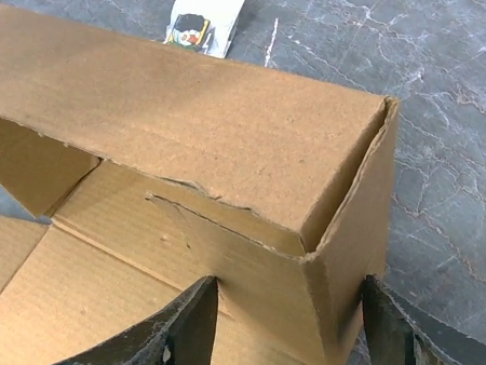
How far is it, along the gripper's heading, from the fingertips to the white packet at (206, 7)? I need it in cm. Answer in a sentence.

The remaining forward travel before the fingers are even with the white packet at (206, 7) is 20.3 cm.

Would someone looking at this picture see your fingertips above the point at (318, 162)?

No.

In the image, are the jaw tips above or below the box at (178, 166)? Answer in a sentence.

The jaw tips appear below the box at (178, 166) in the image.

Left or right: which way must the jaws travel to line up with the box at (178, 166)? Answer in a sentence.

Measured against the claw, the box at (178, 166) lies left.

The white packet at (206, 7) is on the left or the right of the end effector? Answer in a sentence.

For alignment with the white packet at (206, 7), the direction of travel is left.

